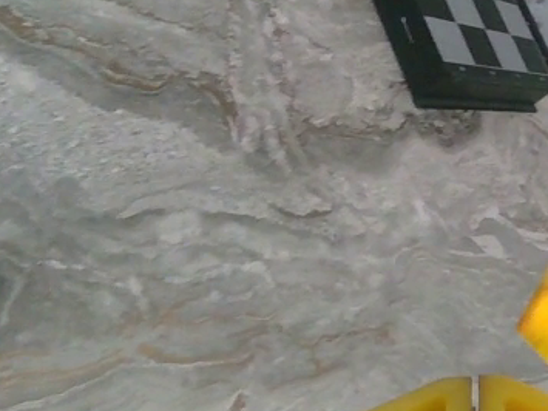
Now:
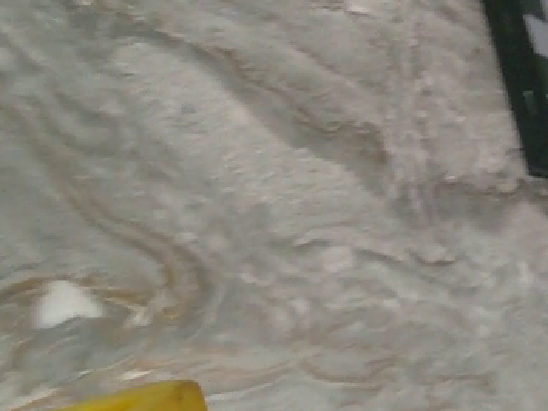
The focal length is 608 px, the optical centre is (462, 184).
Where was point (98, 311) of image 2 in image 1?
out of view
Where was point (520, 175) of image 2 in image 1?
[408, 109]
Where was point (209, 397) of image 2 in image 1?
[11, 408]
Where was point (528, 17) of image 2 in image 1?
out of view
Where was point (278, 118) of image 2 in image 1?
[81, 78]
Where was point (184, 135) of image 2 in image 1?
out of view
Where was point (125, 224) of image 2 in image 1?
out of view
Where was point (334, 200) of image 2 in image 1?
[167, 162]
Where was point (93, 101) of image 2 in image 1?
out of view
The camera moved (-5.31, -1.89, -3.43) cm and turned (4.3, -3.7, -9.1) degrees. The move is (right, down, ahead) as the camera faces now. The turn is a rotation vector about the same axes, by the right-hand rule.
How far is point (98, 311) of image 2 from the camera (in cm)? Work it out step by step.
In image 1: out of view, so can't triangulate
Depth: about 23.7 cm
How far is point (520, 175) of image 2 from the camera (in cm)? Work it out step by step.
In image 1: (408, 109)
Lens distortion: small
Corrected for the turn = (408, 109) rotated by (-4.3, 3.7, 9.1) degrees = (456, 151)
Disparity in x = 456 - 520 = -64 px
Pixels from centre = 456 - 462 = -6 px
Depth = (focal length * move right - pixels from centre * move ahead) / disparity = (608 * (-5.31) - (-6) * (-3.43)) / (-64) = (-3228.48 - 20.58) / (-64) = -3249.06 / (-64) = 50.8 cm
